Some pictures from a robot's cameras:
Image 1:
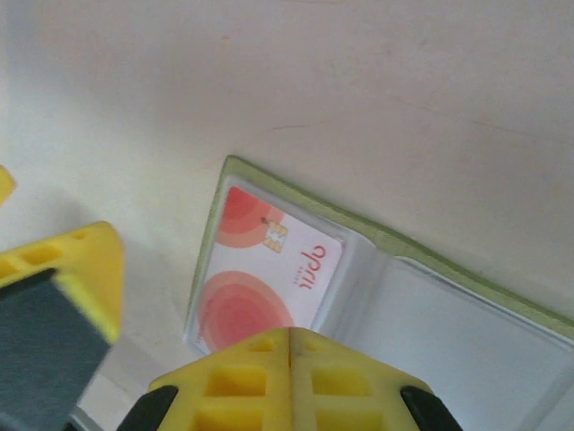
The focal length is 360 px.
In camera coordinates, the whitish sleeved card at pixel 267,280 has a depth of 0.149 m.
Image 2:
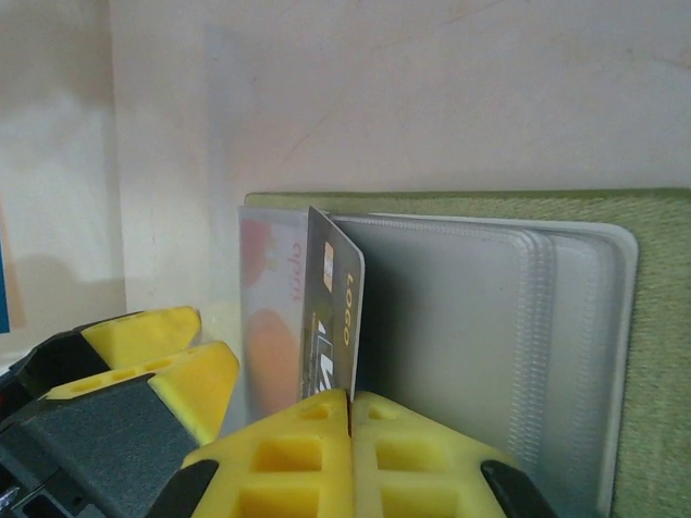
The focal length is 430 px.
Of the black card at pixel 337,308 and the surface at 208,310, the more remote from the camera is the surface at 208,310.
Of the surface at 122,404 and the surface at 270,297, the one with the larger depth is the surface at 270,297.
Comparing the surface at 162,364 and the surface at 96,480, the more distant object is the surface at 162,364.
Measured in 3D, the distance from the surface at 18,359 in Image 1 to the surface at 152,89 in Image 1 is 0.133 m.
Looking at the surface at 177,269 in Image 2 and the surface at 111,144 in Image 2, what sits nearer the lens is the surface at 177,269 in Image 2.
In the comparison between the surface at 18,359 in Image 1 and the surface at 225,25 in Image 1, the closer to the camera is the surface at 18,359 in Image 1.
